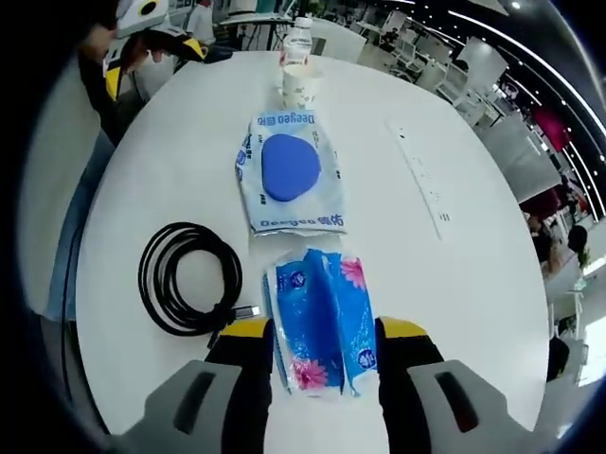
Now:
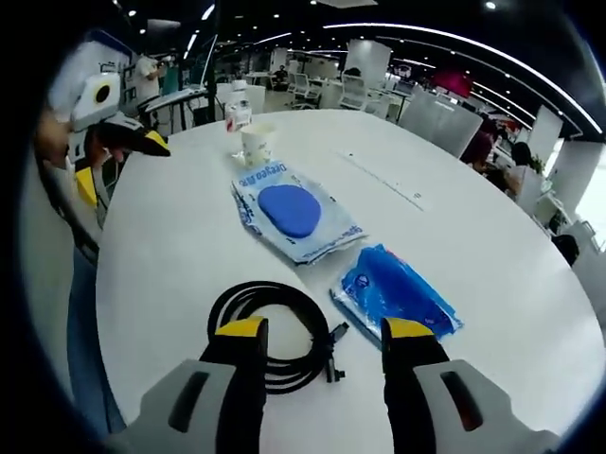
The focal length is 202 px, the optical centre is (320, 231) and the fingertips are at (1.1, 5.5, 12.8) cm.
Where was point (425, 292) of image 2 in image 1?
[341, 336]
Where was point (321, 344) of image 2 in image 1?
[219, 312]
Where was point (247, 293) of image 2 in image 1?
[191, 232]
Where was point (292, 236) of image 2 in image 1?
[268, 195]
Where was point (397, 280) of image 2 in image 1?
[325, 301]
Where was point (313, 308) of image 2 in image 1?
[232, 275]
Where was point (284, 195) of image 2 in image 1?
[291, 149]
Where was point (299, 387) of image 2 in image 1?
[183, 335]
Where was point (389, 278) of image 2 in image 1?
[321, 294]
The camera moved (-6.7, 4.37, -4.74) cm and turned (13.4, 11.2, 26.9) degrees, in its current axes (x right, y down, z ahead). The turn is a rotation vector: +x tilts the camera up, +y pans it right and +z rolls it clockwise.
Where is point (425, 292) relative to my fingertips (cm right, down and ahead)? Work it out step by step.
Match in image 1: (341, 336)
Lens distortion: significant, but it mostly cancels in the depth
With the camera's turn undone = (341, 336) rotated by (-13.4, -11.2, -26.9) degrees = (366, 384)
Disparity in y = 384 − 292 = 92 px
Pixels from centre = 384 − 231 = 153 px
Depth = (focal length × move down − pixels from centre × move ahead) / disparity = (202 × 4.37 − 153 × (-4.74)) / 92 = (882.74 − (-725.22)) / 92 = 1607.96 / 92 = 17.5 cm
Right of the camera ≈ 10.4 cm
Down from the camera ≈ 6.2 cm
Offset = (right, down, depth) − fingertips = (10.4, 6.2, 17.5) − (1.1, 5.5, 12.8) = (9.3, 0.7, 4.7) cm
Is that point where the fingertips would close? no
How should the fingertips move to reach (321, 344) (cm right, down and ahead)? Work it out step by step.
Match in image 1: (219, 312)
Lens distortion: too large to triangulate
Depth ≈ 16.2 cm
Right of the camera ≈ 0.0 cm
Down from the camera ≈ 10.3 cm
Offset = (right, down, depth) − fingertips = (0.0, 10.3, 16.2) − (1.1, 5.5, 12.8) = (-1.1, 4.8, 3.4) cm
Is that point where the fingertips would close? no
